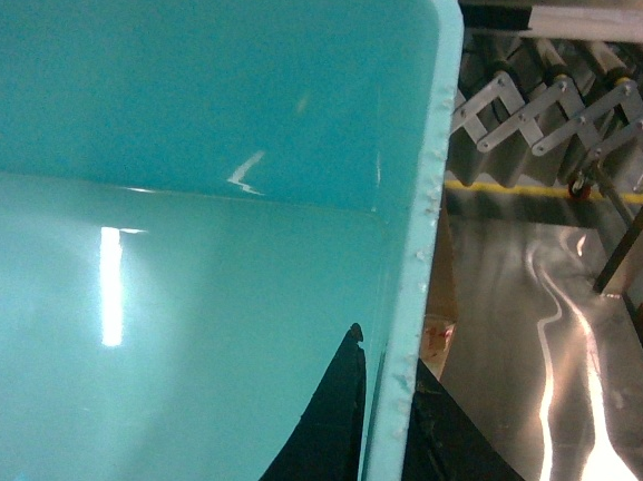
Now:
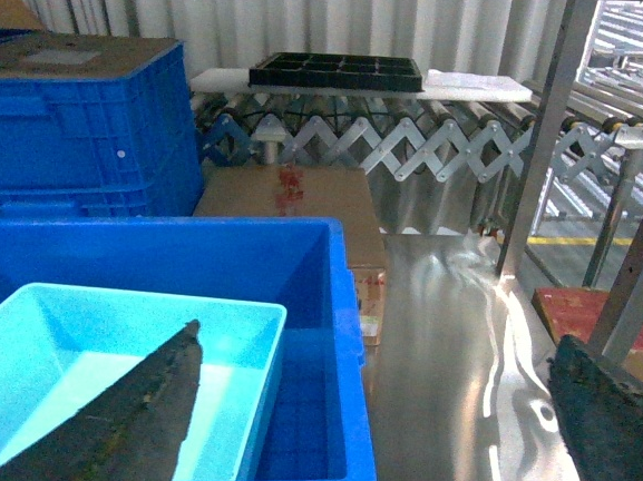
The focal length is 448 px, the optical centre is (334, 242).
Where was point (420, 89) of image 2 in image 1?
[526, 27]
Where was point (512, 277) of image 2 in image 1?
[617, 297]
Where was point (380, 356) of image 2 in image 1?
hidden
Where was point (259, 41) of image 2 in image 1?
out of view
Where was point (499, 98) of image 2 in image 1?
[638, 37]
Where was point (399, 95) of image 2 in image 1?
[496, 32]
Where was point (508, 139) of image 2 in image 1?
out of view
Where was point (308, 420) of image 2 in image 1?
out of view
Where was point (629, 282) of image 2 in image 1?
out of view
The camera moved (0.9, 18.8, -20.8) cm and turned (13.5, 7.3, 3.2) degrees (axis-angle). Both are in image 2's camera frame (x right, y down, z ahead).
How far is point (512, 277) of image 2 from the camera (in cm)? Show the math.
In image 1: (617, 297)
Lens distortion: small
With the camera's turn undone = (617, 297) rotated by (-13.5, -7.3, -3.2) degrees = (560, 387)
Parallax in y = 387 - 277 = 110 px
Pixels from centre = 387 - 242 = 145 px
Depth = (focal length · move down - pixels from centre · move ahead) / parallax = (448 · 18.8 - 145 · (-20.8)) / 110 = (8422.4 - (-3016)) / 110 = 11438.4 / 110 = 104.0 cm
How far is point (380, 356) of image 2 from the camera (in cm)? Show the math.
In image 1: hidden, so can't triangulate
Estimated depth ≈ 86.1 cm
